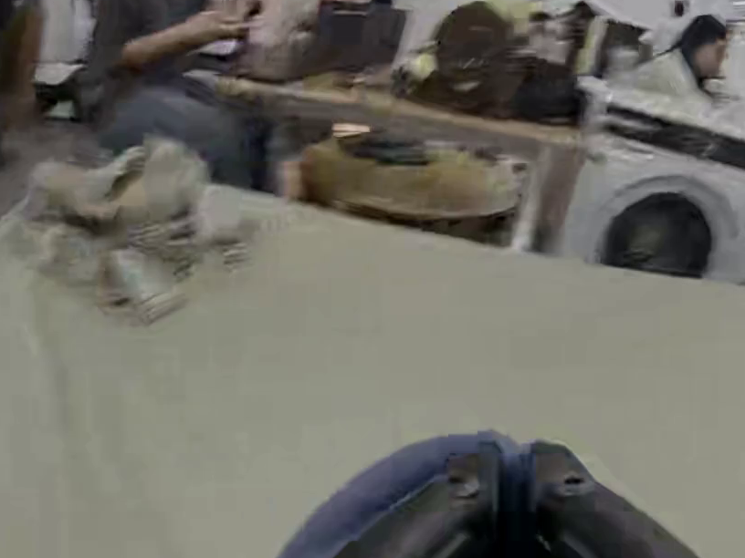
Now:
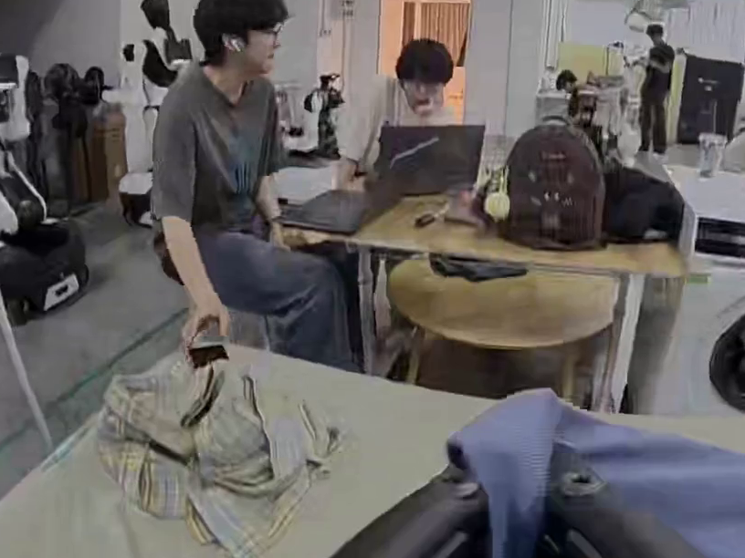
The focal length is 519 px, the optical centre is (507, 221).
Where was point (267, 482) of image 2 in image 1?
[185, 244]
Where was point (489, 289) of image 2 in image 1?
[397, 172]
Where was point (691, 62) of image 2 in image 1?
[611, 25]
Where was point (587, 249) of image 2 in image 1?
[498, 118]
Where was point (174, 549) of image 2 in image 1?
[84, 314]
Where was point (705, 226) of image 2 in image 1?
[609, 111]
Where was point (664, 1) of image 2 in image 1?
out of view
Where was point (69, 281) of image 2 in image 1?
out of view
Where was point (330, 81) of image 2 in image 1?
out of view
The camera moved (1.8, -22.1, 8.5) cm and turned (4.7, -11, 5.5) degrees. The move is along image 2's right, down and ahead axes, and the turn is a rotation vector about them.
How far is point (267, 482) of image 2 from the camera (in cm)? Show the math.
Same point in image 1: (185, 244)
Lens distortion: too large to triangulate
Depth ≈ 56.7 cm
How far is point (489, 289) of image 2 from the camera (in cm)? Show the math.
Same point in image 1: (397, 172)
Lens distortion: small
With the camera's turn undone = (397, 172) rotated by (-4.7, 11, -5.5) degrees = (496, 221)
Parallax in y = 221 - 289 = -68 px
Pixels from centre = 221 - 221 = 0 px
Depth = (focal length * move down - pixels from centre * move ahead) / parallax = (519 * (-22.1) - 0 * 8.5) / (-68) = (-11469.9 - 0) / (-68) = -11469.9 / (-68) = 168.7 cm
